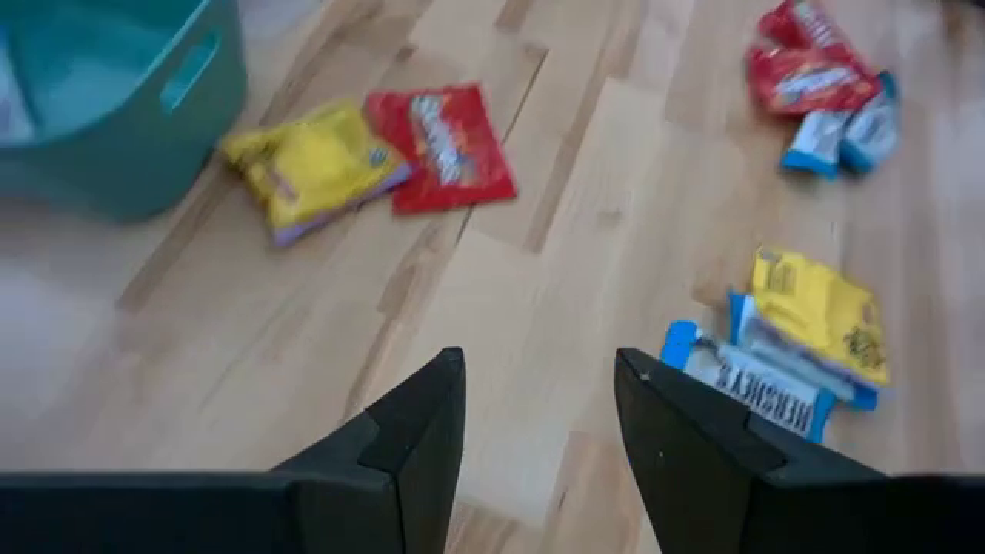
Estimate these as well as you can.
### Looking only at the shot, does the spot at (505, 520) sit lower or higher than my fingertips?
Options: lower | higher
lower

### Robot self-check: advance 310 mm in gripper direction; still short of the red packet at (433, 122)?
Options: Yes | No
No

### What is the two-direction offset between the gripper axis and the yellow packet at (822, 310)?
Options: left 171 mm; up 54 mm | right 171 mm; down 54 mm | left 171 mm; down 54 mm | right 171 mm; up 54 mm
right 171 mm; down 54 mm

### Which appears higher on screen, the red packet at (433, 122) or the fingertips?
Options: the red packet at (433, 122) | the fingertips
the red packet at (433, 122)

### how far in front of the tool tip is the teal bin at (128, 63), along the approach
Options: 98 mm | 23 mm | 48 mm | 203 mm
203 mm

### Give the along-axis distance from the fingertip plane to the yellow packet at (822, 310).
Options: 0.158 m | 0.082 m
0.158 m

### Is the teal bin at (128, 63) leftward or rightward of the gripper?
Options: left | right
left

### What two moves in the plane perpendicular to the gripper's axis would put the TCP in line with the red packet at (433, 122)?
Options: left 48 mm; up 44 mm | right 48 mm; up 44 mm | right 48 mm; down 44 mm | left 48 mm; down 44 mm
left 48 mm; up 44 mm

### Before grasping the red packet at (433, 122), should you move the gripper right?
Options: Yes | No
No

